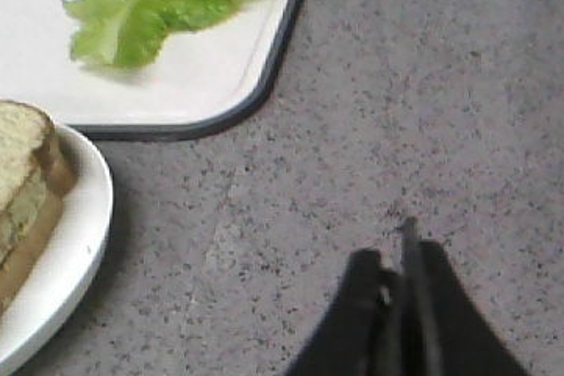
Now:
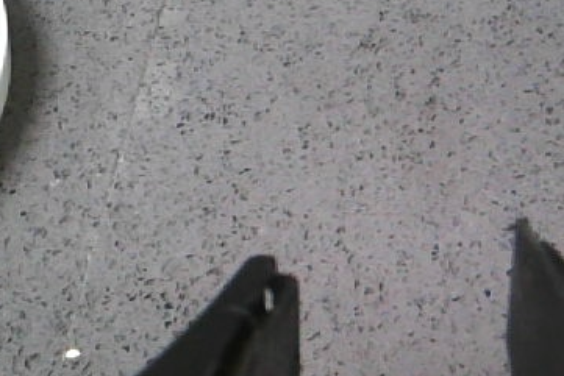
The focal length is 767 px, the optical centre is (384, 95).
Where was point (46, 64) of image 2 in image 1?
[135, 226]
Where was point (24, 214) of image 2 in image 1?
[112, 343]
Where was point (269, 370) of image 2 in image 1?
on the gripper
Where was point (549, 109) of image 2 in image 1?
[539, 265]
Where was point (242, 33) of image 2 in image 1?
[293, 203]
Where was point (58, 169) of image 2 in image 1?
[142, 307]
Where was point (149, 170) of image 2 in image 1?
[215, 309]
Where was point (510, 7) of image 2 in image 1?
[507, 185]
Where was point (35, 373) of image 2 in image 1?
out of view
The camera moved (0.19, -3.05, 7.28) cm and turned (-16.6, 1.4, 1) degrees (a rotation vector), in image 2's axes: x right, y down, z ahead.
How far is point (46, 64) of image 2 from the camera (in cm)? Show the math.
In image 1: (135, 226)
Lens distortion: small
Corrected for the turn = (135, 226) rotated by (16.6, -1.4, -1) degrees = (116, 7)
Shift in x = 116 - 46 = 70 px
Pixels from centre = 116 - 384 = -268 px
Depth = (focal length * move right - pixels from centre * move ahead) / shift = (767 * 0.19 - (-268) * 7.28) / 70 = (145.73 - (-1951.04)) / 70 = 2096.77 / 70 = 30.0 cm
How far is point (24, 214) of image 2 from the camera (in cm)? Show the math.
In image 1: (112, 343)
Lens distortion: small
Corrected for the turn = (112, 343) rotated by (16.6, -1.4, -1) degrees = (107, 118)
Shift in y = 118 - 214 = -96 px
Pixels from centre = 118 - 95 = 23 px
Depth = (focal length * move down - pixels from centre * move ahead) / shift = (767 * (-3.05) - 23 * 7.28) / (-96) = (-2339.35 - 167.44) / (-96) = -2506.79 / (-96) = 26.1 cm
